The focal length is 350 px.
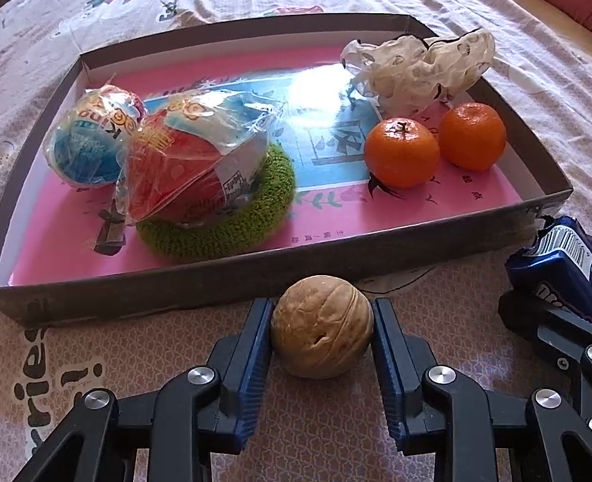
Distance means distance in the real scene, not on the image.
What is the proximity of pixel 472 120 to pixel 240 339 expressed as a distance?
0.159 m

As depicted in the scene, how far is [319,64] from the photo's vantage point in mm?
251

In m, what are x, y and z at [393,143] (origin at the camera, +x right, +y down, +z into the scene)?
(0.046, -0.046, 0.159)

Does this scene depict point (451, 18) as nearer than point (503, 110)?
No

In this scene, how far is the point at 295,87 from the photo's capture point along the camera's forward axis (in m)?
0.232

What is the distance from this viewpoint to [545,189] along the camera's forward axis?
157mm

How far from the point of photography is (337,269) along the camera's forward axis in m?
0.139

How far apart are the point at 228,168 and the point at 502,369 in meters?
0.138

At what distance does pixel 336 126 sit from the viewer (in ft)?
0.682

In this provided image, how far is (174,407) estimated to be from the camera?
6.8 cm

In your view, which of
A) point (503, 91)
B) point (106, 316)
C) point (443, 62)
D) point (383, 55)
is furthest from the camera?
point (503, 91)

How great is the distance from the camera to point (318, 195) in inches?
6.93

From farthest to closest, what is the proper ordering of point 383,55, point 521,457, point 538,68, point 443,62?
point 538,68 → point 383,55 → point 443,62 → point 521,457

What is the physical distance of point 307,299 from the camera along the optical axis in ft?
0.350

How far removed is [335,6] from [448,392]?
395mm

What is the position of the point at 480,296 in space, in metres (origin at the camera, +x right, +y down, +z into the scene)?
(0.083, 0.026, 0.144)

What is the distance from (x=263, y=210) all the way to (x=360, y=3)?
330 mm

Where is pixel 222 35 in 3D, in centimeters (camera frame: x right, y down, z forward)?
(-6.4, -16.7, 25.4)

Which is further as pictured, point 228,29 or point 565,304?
point 228,29

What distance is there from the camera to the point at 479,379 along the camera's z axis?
122mm

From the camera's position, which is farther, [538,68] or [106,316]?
[538,68]

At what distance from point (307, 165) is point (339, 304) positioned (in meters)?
0.103

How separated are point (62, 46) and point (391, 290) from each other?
0.421m
